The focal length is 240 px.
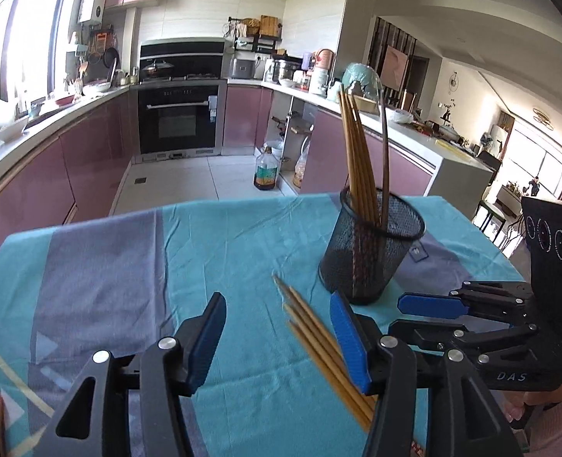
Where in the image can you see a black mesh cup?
(372,249)

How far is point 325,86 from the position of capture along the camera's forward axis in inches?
58.86

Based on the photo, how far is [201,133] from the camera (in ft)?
6.809

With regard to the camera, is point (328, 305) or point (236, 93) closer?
point (328, 305)

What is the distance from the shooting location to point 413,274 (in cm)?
27.5

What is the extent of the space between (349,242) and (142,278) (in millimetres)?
202

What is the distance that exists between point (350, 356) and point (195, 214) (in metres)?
0.255

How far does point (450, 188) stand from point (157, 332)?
91.8 cm

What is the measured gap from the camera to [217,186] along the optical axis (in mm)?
1808

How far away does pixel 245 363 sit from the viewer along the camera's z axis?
0.537 feet

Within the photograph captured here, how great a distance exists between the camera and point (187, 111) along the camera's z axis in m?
1.881

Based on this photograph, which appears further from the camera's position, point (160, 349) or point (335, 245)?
point (335, 245)

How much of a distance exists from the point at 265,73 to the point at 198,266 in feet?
7.669

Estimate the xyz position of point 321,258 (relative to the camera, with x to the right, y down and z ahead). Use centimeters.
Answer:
(4.8, 3.4, 27.4)

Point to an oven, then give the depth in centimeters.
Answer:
(178, 117), 188.6 centimeters

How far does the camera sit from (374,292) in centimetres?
21.4

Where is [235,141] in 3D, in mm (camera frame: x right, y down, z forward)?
(-451, -878, 2252)

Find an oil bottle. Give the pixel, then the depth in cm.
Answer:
(265,168), 174.2 cm

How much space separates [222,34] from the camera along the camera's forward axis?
1.873 meters

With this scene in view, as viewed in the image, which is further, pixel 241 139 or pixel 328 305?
pixel 241 139
